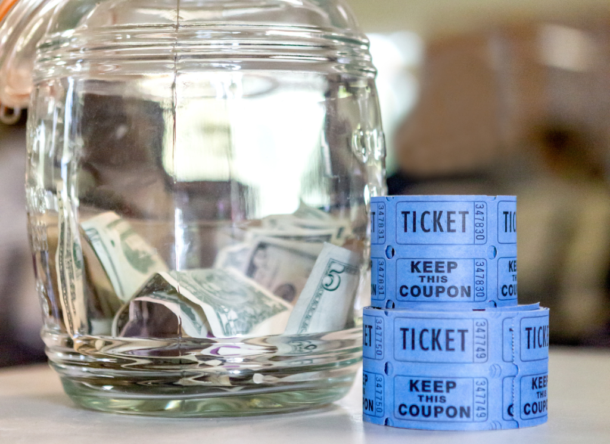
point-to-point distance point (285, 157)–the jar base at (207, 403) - 0.119 metres
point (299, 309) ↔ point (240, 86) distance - 0.106 metres
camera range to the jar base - 0.555 metres
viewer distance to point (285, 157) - 0.563 metres
